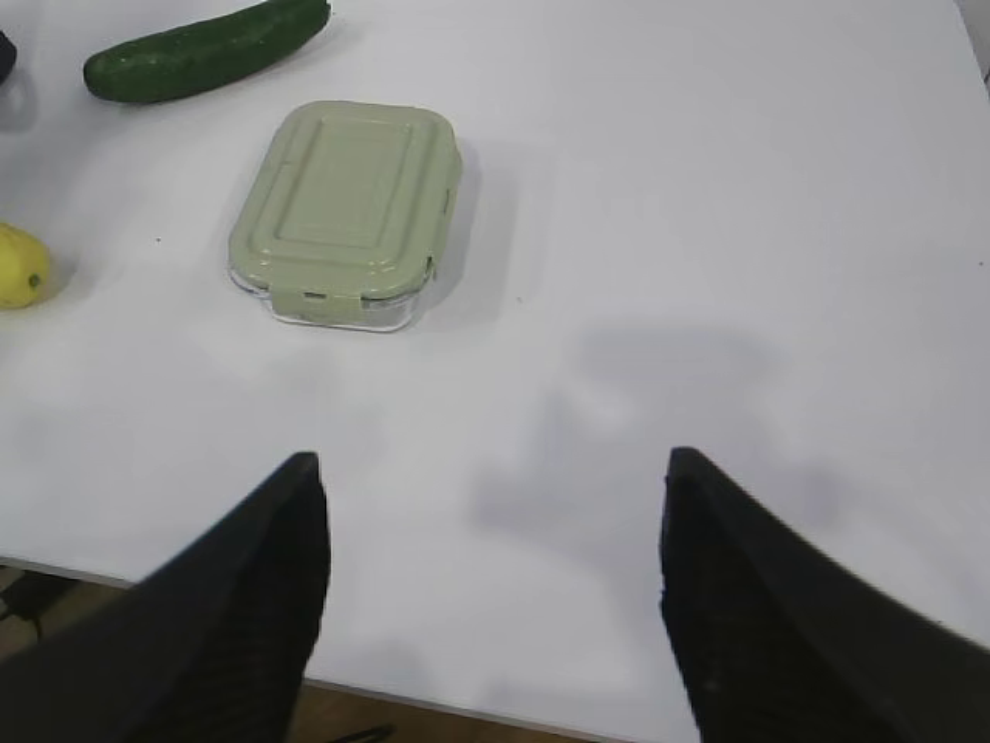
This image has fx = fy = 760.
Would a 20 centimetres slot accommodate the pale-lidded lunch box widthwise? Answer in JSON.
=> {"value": true}
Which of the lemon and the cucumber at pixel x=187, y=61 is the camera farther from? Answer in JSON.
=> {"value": "cucumber"}
